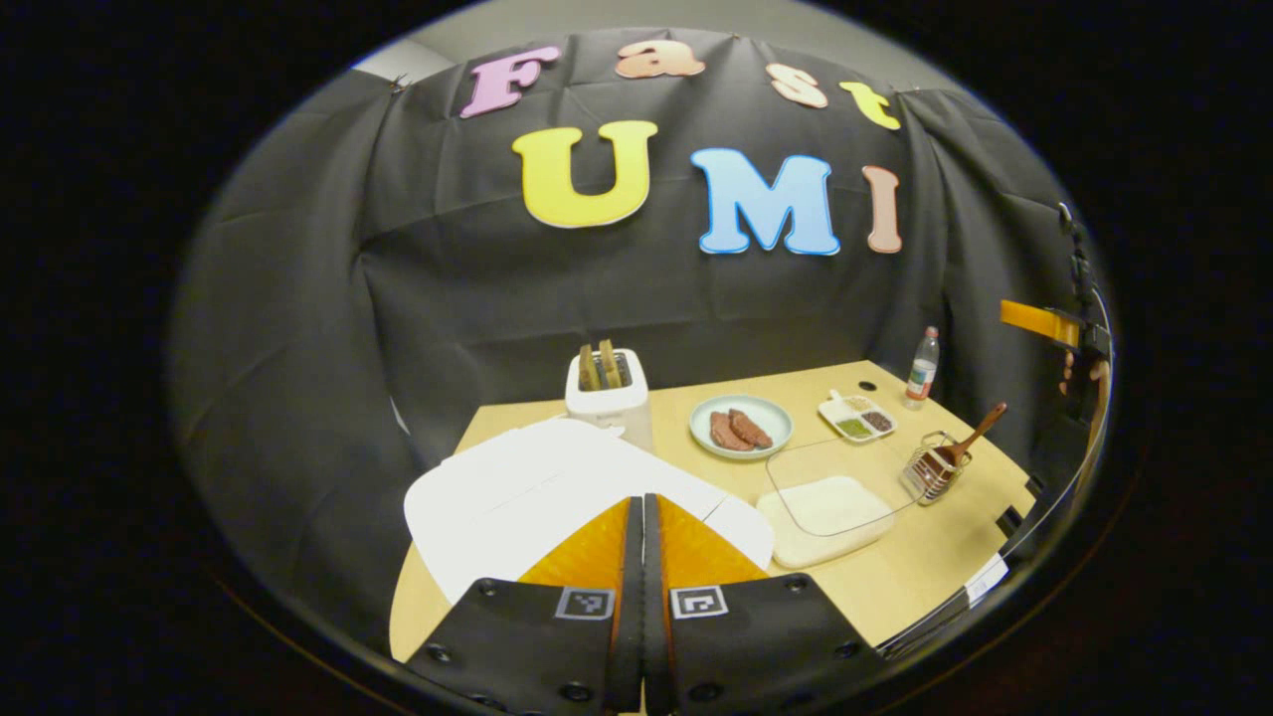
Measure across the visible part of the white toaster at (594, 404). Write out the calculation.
Physical size ≈ 13.2 cm
Endpoints: (565, 408), (648, 399)
Size in pixels = sqrt((648 - 565)^2 + (408 - 399)^2) = 83 px
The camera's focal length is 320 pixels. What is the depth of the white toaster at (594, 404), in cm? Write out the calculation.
Distance = focal length * physical size / size in pixels = 320 * 13.2 / 83 = 50.9 cm
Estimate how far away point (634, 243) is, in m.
0.682
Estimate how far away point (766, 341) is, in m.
0.822
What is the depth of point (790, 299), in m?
0.766
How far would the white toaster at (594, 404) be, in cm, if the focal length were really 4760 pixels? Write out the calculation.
Distance = focal length * physical size / size in pixels = 4760 * 13.2 / 83 = 757.0 cm
